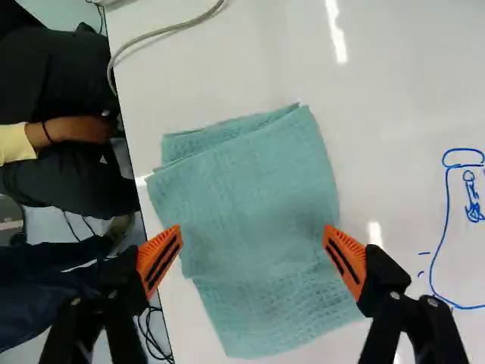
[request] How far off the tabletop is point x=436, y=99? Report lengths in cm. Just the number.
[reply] 0.0
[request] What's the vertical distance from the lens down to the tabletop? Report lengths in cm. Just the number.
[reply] 19.8
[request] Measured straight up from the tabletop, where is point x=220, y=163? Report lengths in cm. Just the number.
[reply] 1.6
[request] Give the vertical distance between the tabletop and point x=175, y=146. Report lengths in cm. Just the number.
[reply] 1.6
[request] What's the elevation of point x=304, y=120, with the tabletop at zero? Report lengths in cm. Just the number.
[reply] 1.6
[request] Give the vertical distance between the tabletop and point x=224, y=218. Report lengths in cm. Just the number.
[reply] 1.7
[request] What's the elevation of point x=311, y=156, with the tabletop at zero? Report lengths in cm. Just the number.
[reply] 1.6
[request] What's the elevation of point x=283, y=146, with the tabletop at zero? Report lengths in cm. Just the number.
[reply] 1.5
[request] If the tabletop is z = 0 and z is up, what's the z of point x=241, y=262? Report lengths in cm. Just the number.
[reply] 1.5
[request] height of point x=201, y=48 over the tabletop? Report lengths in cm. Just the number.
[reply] 0.0
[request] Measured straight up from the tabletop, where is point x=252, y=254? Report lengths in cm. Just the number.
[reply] 1.5
